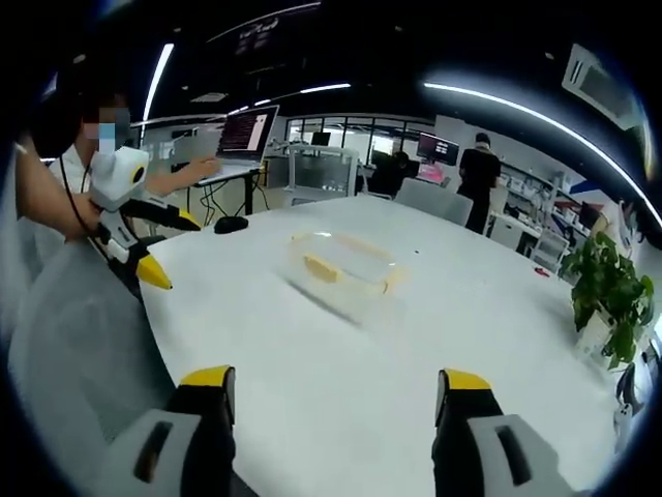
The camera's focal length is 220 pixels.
As far as I can tell, the laptop near (246, 135) is sixty-nine centimetres from the camera.
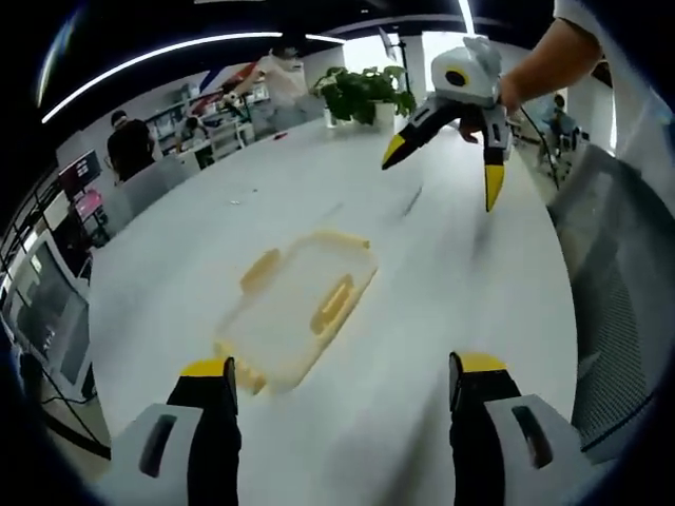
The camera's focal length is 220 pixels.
As far as I can tell, the broad white table near (316, 200) is thirty-eight centimetres from the camera.
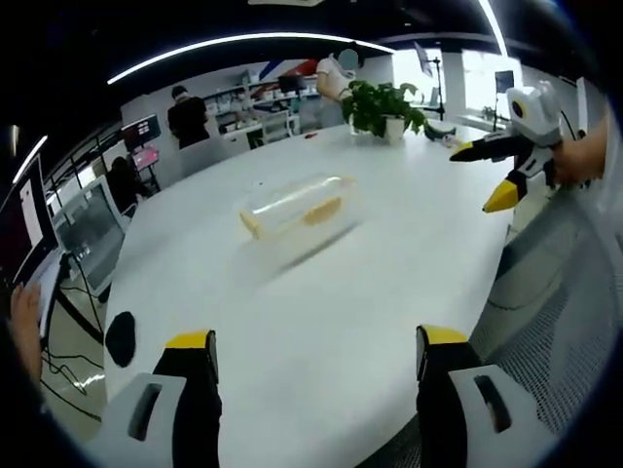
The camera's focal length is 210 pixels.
As far as I can tell, the potted plant near (384, 102) is sixty-four centimetres from the camera.
